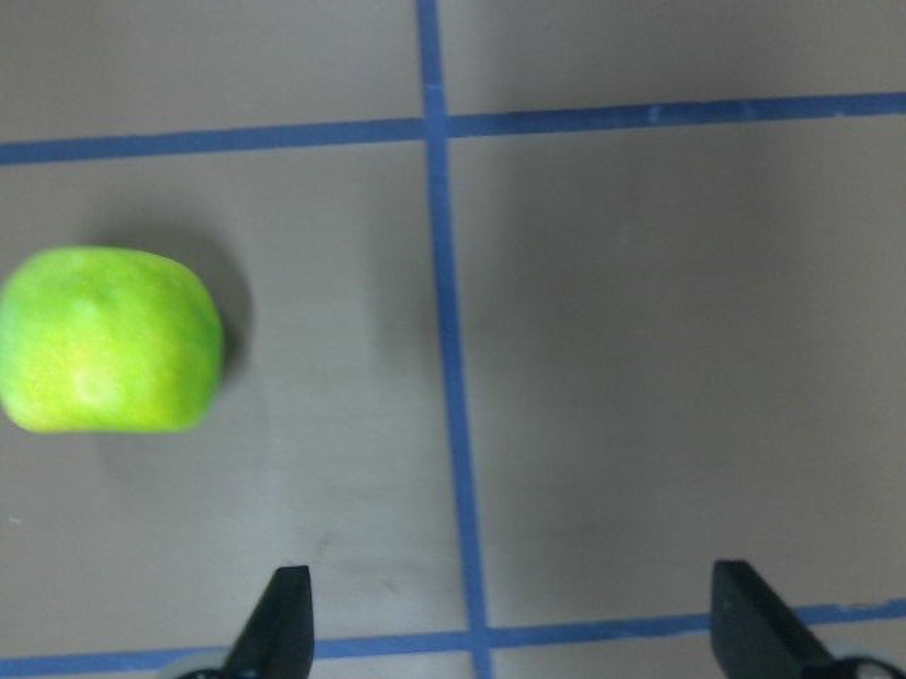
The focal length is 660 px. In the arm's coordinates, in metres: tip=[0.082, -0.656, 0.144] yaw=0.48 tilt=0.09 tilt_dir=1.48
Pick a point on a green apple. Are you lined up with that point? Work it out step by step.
Green apple: at (111, 331)
Spot straight below the gripper: (470, 454)
Gap right in the picture ≈ -0.129 m
Gap up in the picture ≈ 0.062 m
Picture right, in the arm's axes = (cos(yaw), sin(yaw)) = (cos(0.48), sin(0.48)) = (0.887, 0.462)
Picture up, in the arm's axes = (-sin(yaw), cos(yaw)) = (-0.462, 0.887)
Move = gap right · picture right + gap up · picture up = -0.129 · (0.887, 0.462) + 0.062 · (-0.462, 0.887) = (-0.143, -0.005) m
New position = tip + move = (0.082, -0.656) + (-0.143, -0.005) = (-0.061, -0.661) m
Length of the move = √((-0.143)² + (-0.005)²) = 0.143 m
Lined up (within 0.02 m)? 0.143 ≥ 0.02, so no
